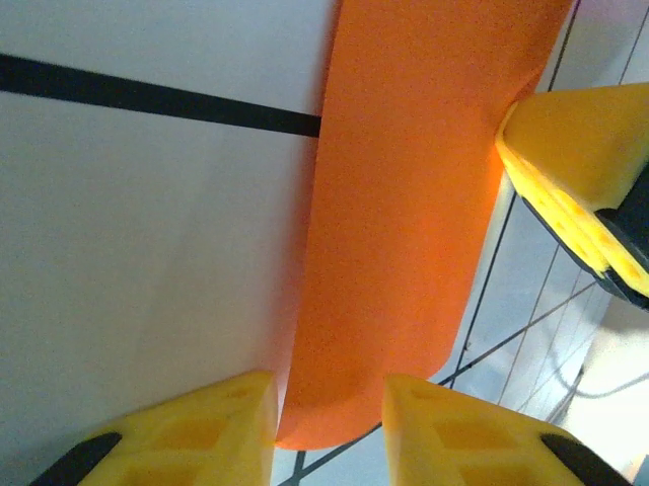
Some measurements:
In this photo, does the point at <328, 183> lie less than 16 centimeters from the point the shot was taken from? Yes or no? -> Yes
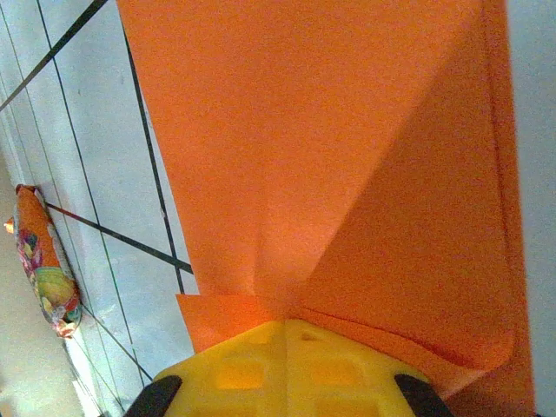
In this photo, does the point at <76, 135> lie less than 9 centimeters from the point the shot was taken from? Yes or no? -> No
